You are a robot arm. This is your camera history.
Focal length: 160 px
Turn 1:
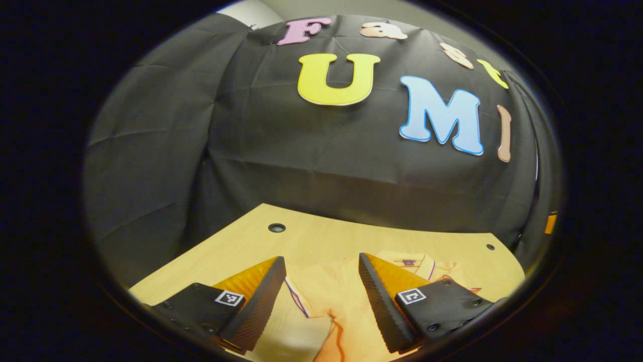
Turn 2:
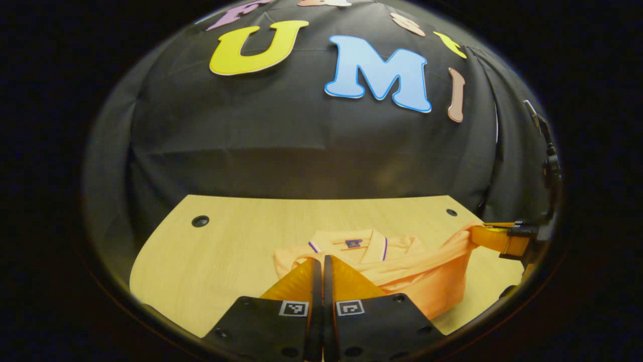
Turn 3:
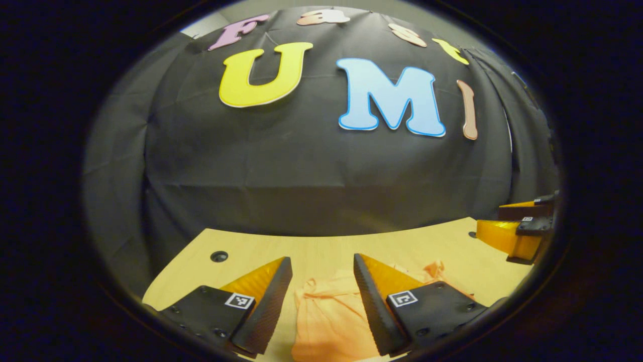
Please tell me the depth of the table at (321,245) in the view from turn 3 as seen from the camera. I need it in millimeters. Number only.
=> 449
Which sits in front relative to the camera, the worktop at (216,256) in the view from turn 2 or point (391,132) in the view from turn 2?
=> worktop at (216,256) in the view from turn 2
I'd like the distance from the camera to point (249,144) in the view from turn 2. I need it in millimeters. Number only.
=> 453
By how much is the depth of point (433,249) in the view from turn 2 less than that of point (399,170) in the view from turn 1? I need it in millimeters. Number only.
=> 209
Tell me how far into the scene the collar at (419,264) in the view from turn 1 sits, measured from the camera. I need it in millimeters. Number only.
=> 327
